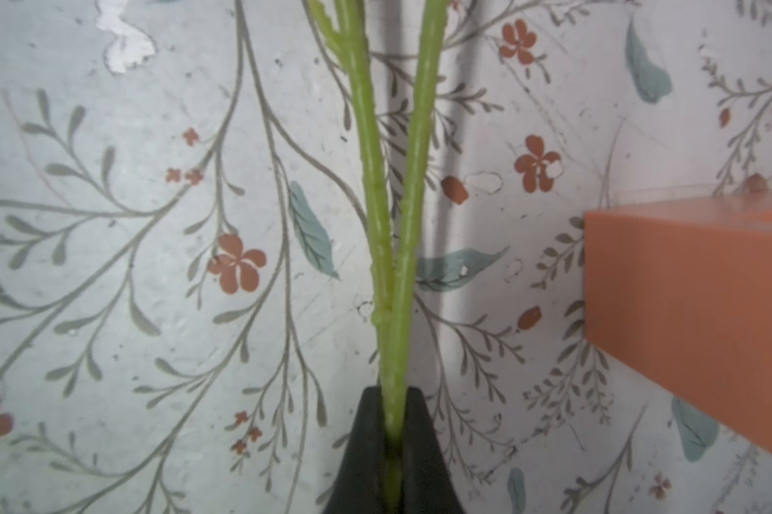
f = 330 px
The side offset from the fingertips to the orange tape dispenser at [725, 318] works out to 0.073 meters to the right.
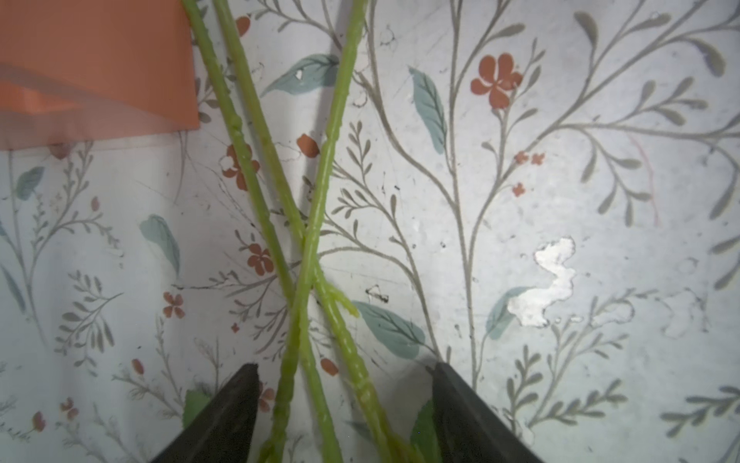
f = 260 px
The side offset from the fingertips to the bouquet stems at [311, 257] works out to 0.016 meters to the left.
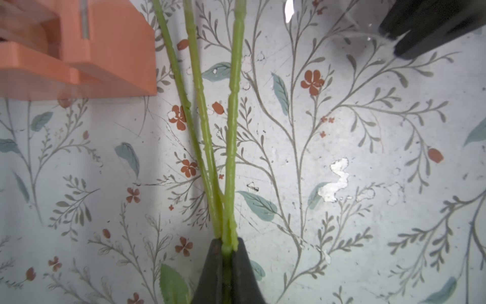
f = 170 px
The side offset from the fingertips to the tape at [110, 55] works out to 0.061 meters to the left.
